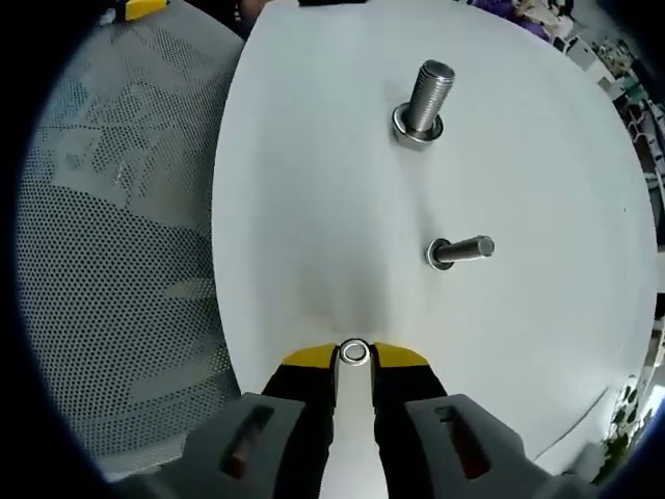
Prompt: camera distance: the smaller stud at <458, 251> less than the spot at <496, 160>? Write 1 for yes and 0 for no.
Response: 1

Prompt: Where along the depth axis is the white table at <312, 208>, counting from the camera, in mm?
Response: About 146 mm

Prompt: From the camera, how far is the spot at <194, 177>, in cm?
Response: About 16.6 cm

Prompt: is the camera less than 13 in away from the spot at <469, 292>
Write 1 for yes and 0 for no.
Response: 1

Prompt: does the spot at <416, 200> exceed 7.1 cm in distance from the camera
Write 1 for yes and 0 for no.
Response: 1

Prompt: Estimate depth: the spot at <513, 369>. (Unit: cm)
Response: About 12.7 cm

